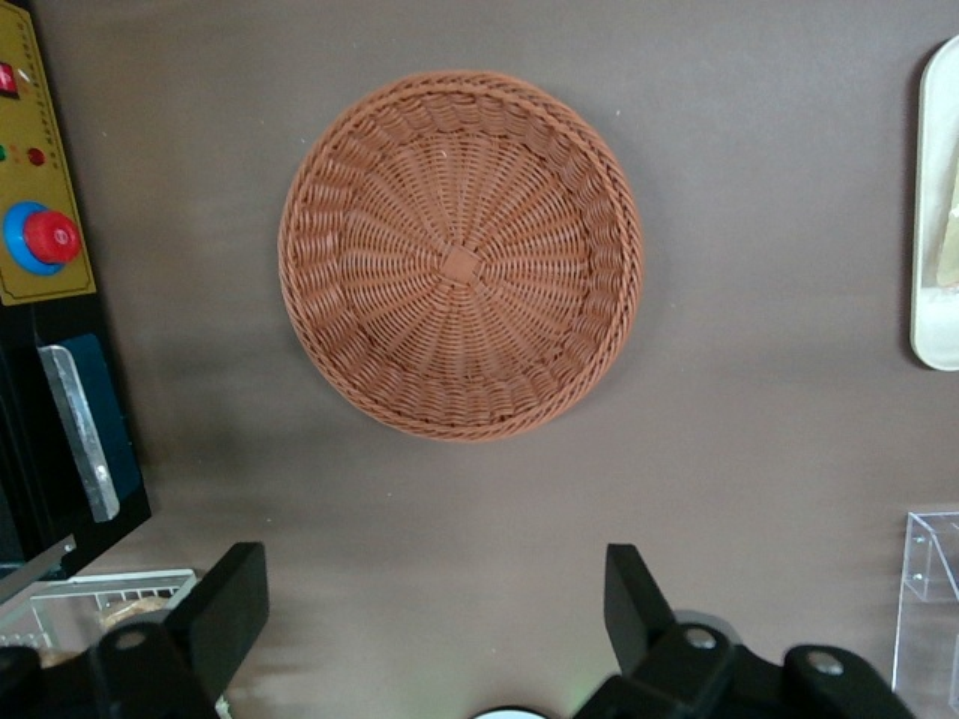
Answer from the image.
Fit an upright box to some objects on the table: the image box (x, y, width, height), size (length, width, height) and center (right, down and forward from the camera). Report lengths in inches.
1. brown wicker basket: [279, 72, 362, 368]; [11.1, 11.1, 2.3]; [-0.8, -3.1, 19.2] in

